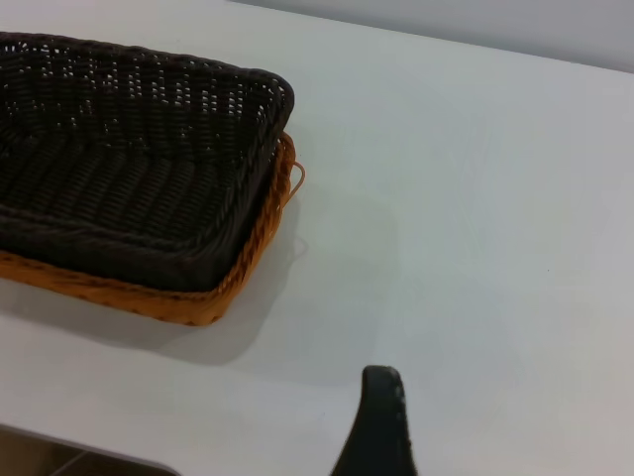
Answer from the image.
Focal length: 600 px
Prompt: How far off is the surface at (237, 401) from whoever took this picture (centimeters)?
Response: 48.2

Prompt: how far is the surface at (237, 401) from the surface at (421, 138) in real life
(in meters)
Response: 0.348

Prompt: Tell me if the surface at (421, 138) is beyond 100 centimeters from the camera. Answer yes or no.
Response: No.

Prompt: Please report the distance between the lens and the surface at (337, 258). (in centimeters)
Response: 56.4

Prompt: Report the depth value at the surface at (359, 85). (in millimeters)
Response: 704

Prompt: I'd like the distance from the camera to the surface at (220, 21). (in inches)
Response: 30.3

